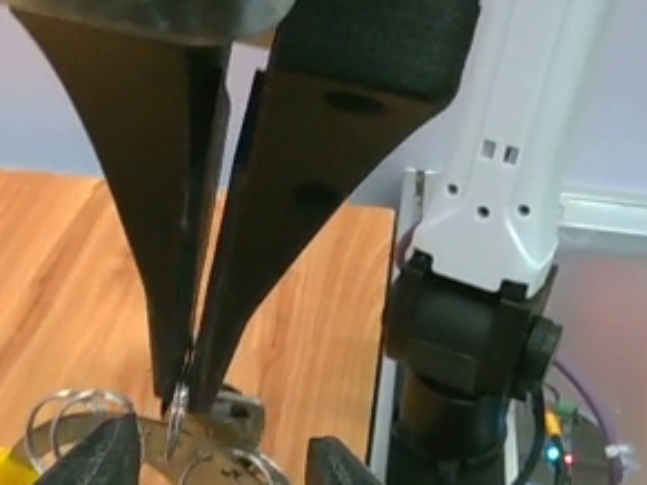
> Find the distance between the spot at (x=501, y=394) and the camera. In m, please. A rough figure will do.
0.46 metres.
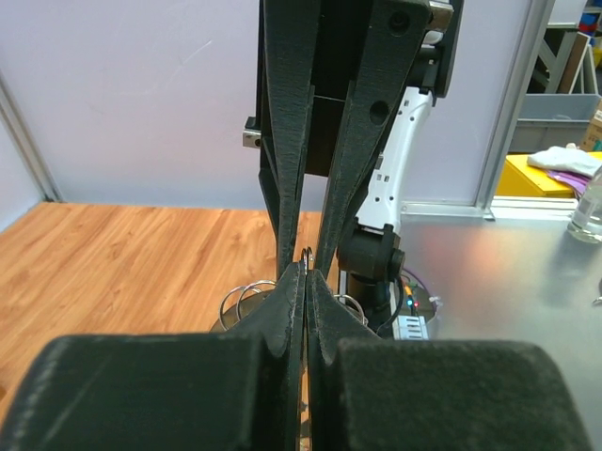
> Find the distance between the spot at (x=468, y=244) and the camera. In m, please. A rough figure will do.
0.70 metres.
